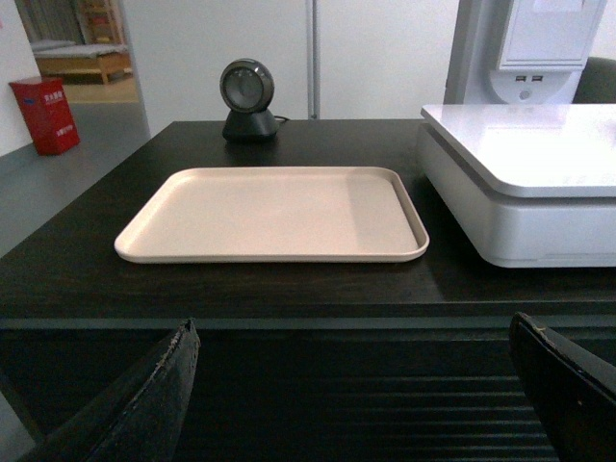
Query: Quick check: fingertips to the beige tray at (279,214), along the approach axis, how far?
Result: 32.5 cm from the fingertips.
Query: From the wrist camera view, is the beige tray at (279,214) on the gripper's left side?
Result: yes
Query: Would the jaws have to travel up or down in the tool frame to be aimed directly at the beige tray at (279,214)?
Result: It's down.
